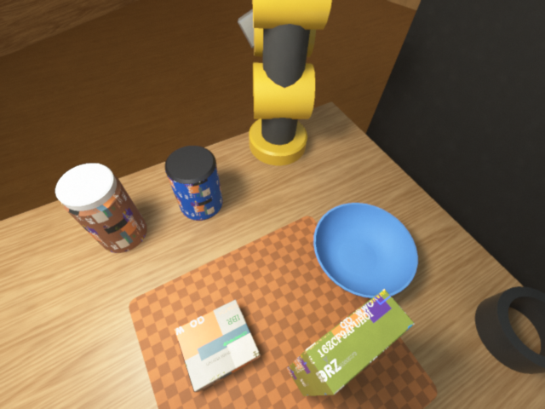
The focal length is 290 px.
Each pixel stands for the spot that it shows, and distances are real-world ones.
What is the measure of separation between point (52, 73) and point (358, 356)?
7.262 feet

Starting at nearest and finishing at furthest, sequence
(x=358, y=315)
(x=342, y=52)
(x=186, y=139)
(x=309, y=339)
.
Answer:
(x=358, y=315) < (x=309, y=339) < (x=186, y=139) < (x=342, y=52)

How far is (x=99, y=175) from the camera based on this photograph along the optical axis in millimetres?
372

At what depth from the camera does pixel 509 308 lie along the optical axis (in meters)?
0.441

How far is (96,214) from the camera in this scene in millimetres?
365

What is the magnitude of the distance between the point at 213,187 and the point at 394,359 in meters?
0.350

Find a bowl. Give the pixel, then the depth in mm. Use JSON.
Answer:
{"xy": [365, 250], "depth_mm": 479}

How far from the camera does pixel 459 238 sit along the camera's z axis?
50.5 centimetres

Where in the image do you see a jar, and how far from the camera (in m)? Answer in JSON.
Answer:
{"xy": [102, 207], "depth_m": 0.366}

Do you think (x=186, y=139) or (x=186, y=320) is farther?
(x=186, y=139)

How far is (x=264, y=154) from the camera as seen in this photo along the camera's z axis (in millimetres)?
554

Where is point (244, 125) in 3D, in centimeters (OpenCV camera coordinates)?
(-14.7, -42.0, 156.3)

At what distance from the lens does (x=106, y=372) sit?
1.219 feet

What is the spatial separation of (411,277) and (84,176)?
45.7 cm

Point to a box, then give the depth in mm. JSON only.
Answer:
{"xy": [349, 347], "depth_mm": 240}

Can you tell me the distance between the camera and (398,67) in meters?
0.721

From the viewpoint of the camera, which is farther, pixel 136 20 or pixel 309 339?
pixel 136 20

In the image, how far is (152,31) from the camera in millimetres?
2045

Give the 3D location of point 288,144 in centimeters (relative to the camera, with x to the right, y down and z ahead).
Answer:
(3.0, -11.5, 56.0)

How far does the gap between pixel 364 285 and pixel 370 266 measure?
1.52 inches
